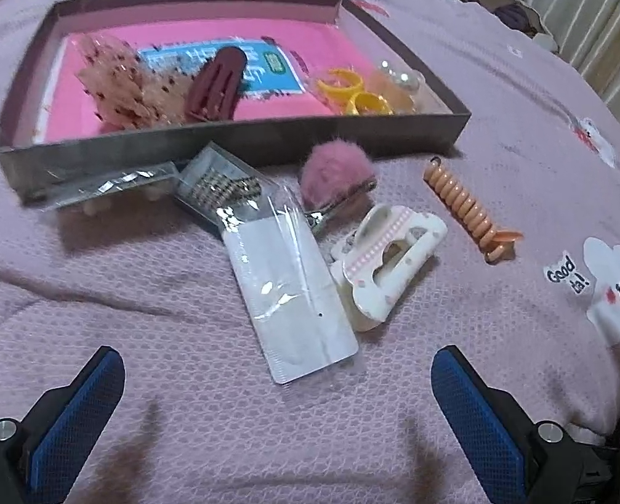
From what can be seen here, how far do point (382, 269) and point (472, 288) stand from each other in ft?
0.233

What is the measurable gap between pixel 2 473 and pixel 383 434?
0.140 meters

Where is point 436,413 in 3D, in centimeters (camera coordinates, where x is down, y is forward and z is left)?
(7.4, 15.7, -6.0)

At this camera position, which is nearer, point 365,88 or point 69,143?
point 69,143

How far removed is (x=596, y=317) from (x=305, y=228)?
0.768ft

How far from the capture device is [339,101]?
10.43 inches

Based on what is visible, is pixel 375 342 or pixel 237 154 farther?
pixel 237 154

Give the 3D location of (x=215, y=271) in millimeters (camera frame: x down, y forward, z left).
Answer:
(9, 170, 43)

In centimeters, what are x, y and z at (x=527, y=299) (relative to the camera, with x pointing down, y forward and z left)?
(3.0, 21.0, -13.8)

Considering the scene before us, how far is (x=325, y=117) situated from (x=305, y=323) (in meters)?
0.111

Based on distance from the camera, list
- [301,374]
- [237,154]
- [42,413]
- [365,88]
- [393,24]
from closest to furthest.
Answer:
[42,413] < [301,374] < [237,154] < [365,88] < [393,24]

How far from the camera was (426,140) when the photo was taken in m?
0.251

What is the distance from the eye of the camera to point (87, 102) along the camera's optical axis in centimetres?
21.3

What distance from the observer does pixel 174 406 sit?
0.432ft

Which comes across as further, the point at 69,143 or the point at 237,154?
the point at 237,154

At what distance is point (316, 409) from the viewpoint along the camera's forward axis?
14.7cm

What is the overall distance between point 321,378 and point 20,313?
0.137m

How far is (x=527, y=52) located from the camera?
0.539m

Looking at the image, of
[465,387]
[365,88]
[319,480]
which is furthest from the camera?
[365,88]

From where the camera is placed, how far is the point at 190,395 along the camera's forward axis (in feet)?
0.447

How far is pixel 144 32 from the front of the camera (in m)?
0.280

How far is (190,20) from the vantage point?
30.7 centimetres

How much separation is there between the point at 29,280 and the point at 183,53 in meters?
0.219
